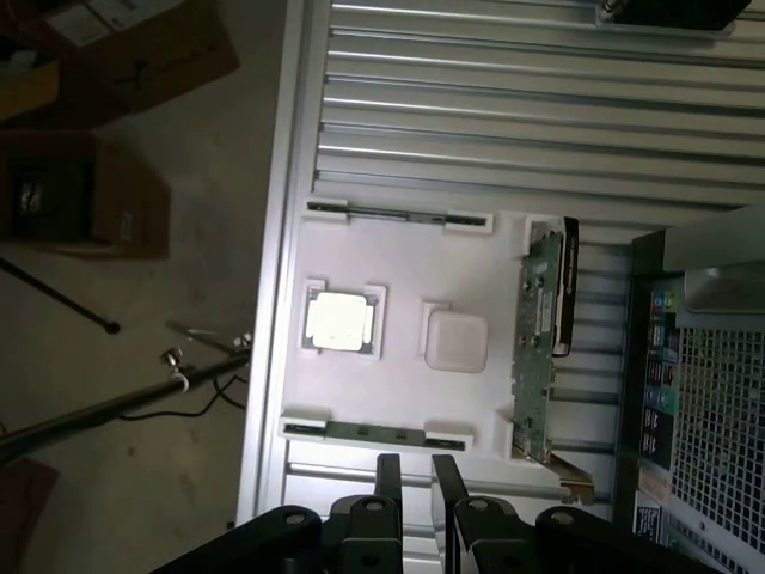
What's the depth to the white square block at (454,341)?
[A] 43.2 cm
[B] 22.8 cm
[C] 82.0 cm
[B] 22.8 cm
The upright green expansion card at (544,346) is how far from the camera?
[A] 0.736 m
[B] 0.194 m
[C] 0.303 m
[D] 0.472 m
[C] 0.303 m
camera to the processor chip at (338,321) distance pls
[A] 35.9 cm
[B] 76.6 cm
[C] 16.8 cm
[A] 35.9 cm
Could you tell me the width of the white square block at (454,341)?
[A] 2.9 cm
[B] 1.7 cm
[A] 2.9 cm
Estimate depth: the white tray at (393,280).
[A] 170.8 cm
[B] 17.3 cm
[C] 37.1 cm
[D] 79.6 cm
[C] 37.1 cm
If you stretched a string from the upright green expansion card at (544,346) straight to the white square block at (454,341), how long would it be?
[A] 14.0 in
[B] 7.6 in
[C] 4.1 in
[C] 4.1 in
